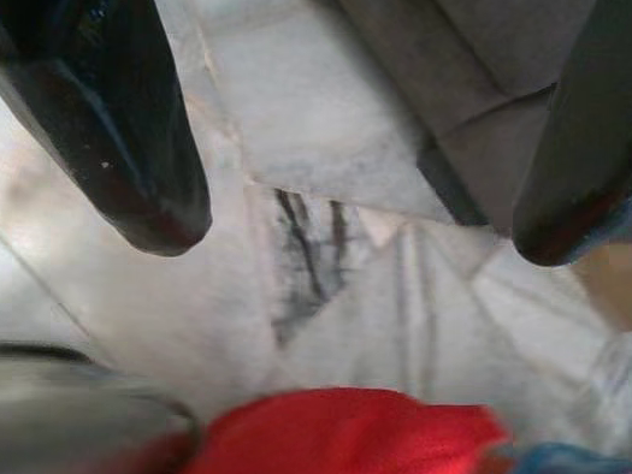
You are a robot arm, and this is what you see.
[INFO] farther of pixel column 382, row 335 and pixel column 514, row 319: Pixel column 514, row 319.
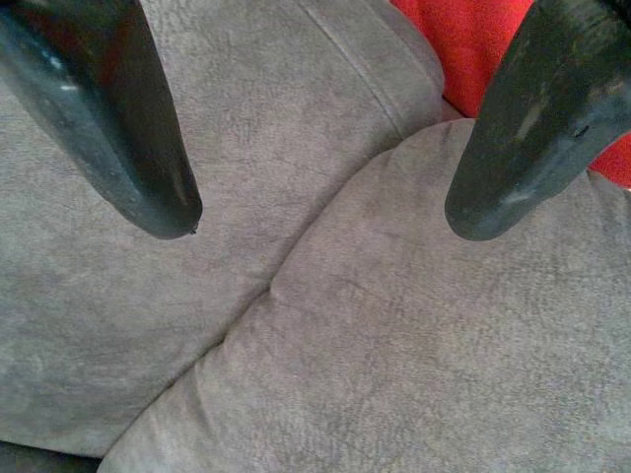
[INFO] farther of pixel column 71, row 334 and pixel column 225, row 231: Pixel column 71, row 334.
